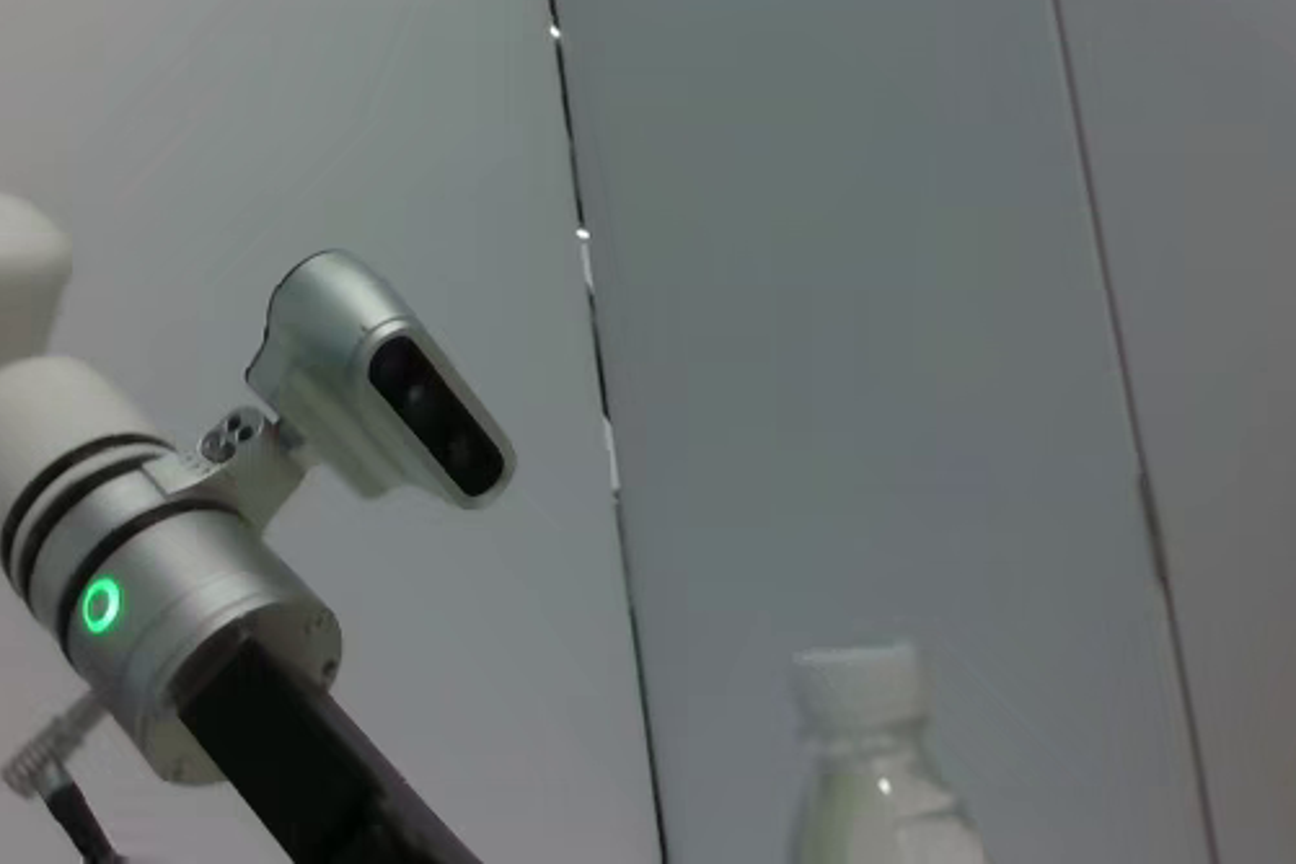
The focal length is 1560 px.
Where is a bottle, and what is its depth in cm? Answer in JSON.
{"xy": [883, 805], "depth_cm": 37.5}
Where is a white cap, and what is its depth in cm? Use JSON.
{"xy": [849, 689], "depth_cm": 37.9}
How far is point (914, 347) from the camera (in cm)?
76.4
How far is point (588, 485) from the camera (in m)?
0.970
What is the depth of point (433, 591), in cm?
90.7
